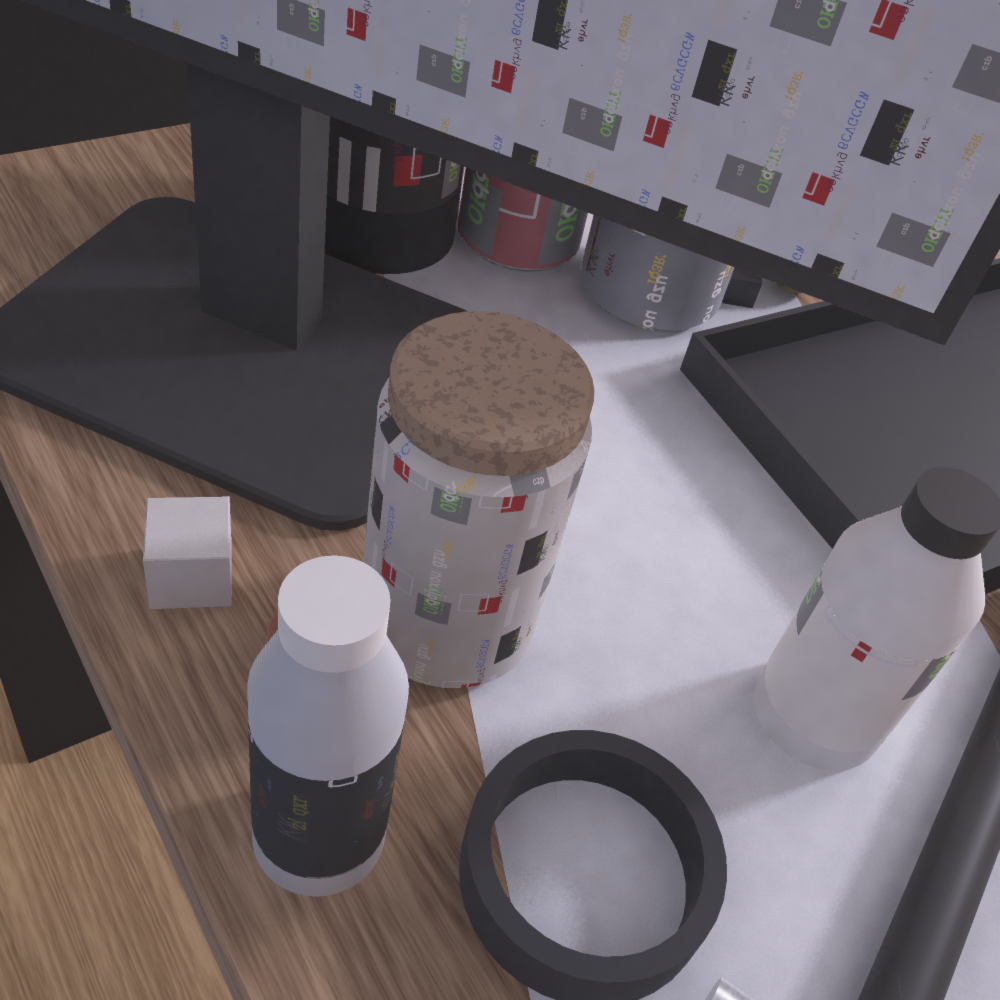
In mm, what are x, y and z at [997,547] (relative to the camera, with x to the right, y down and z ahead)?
(244, 23, 553)

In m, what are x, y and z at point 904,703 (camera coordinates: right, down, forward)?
(0.152, 0.076, 0.423)

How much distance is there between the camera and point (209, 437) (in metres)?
0.514

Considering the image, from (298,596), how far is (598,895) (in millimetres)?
181

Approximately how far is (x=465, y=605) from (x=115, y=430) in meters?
0.204

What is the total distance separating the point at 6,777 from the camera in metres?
1.294

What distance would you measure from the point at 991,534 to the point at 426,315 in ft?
1.051

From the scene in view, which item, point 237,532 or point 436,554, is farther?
point 237,532

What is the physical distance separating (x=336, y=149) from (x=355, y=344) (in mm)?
102

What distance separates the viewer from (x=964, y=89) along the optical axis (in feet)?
1.144

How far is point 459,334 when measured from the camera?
0.385 m

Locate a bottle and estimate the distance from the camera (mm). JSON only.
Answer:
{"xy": [325, 728], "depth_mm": 315}

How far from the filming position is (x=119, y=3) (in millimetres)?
455

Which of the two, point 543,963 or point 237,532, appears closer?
point 543,963

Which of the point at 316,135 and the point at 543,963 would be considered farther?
the point at 316,135

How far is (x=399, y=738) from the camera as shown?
344 mm

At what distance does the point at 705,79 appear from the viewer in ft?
1.243

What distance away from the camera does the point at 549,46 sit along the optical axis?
393mm
